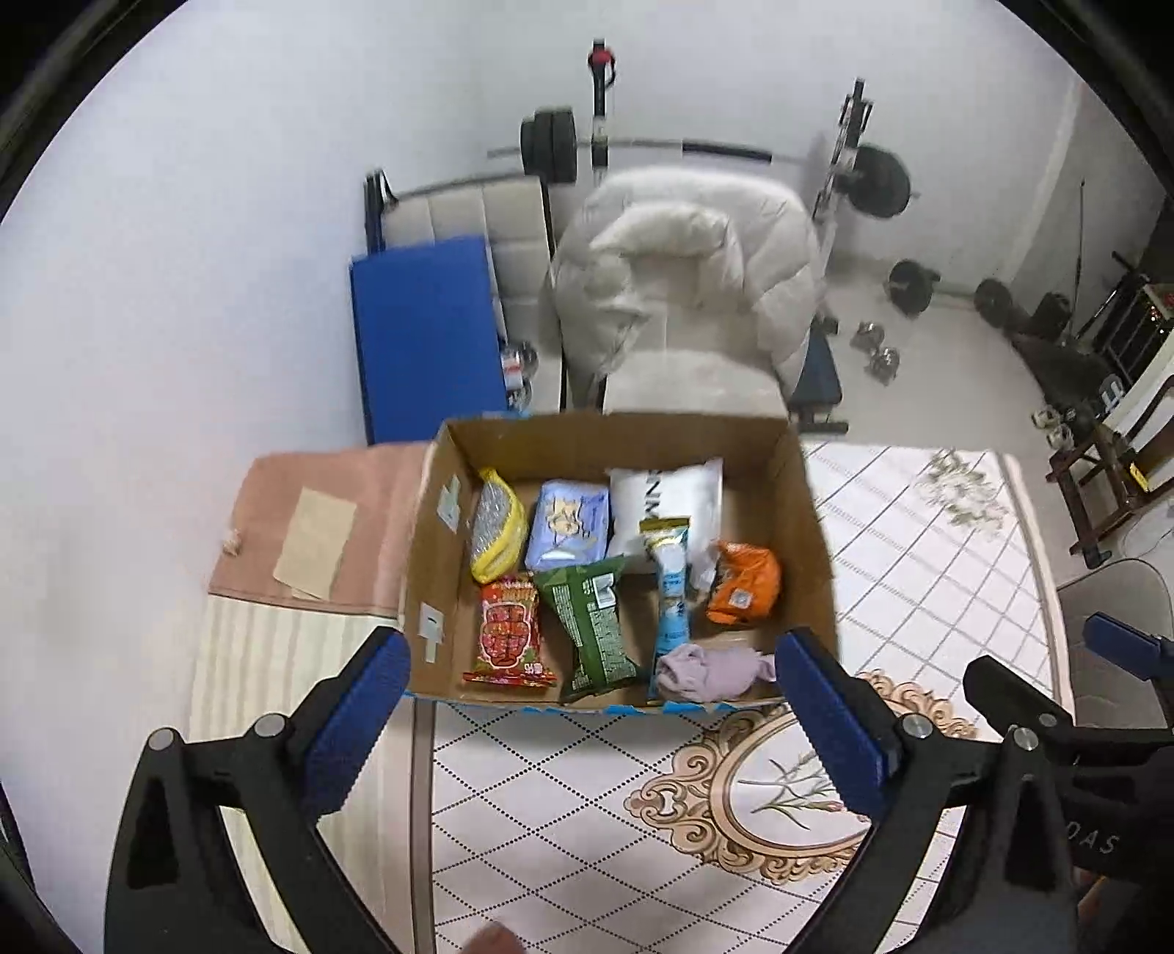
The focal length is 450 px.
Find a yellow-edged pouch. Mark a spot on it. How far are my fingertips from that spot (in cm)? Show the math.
Where the fingertips would meet: at (589, 614), depth ≈ 13.1 cm
Yellow-edged pouch: at (494, 525), depth ≈ 39.4 cm
Ahead = object depth − fingertip depth = 39.4 − 13.1 = 26.3 cm
Right of the fingertips ≈ -8.5 cm
Down from the fingertips ≈ -0.9 cm
Distance = √(ahead² + right² + down²) = √(26.3² + (-8.5)² + (-0.9)²) = 27.7 cm
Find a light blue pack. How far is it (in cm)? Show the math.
Pixel: (569, 522)
Opposite edges: (531, 525), (607, 532)
Size in pixels = √((607 − 531)² + (532 − 525)²) = 76 px
Physical size ≈ 7.1 cm
Depth = focal length × physical size / size in pixels = 450 × 7.1 / 76 = 42.0 cm
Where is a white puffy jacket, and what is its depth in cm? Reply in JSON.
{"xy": [683, 265], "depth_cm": 79.4}
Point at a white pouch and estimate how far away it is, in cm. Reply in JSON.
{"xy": [665, 500], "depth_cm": 39.1}
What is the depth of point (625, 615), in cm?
40.3
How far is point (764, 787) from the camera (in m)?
0.319
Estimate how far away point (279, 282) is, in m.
0.522
